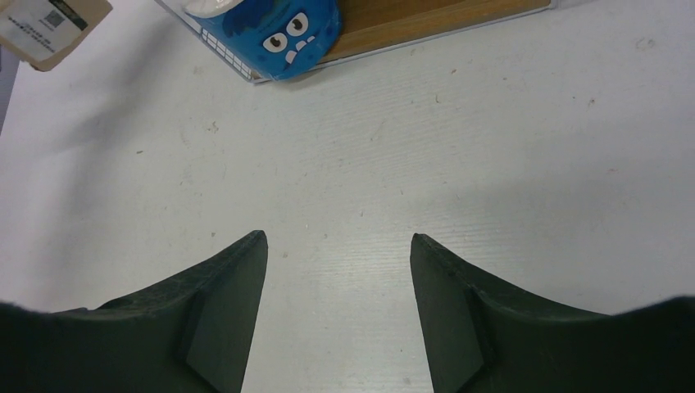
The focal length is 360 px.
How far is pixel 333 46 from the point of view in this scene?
348 mm

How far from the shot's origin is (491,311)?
7.1 centimetres

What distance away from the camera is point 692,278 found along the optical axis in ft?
0.671

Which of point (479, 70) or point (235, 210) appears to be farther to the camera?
point (235, 210)

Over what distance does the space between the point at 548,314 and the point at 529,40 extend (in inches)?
11.13

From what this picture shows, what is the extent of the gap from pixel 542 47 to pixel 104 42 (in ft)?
2.105

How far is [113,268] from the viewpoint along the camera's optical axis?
0.421 meters

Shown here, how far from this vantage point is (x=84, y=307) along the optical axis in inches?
16.71

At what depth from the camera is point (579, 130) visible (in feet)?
0.820

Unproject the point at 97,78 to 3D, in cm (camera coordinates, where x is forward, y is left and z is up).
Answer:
(55.7, 39.3, 18.7)

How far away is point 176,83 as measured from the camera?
0.465 m

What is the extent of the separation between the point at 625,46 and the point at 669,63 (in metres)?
0.029

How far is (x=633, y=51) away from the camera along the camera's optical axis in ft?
0.817

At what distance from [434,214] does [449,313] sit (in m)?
0.187

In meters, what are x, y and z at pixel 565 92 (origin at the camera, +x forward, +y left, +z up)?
(0.261, -0.164, 0.077)

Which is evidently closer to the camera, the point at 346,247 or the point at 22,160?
the point at 346,247

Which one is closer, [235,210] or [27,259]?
[235,210]
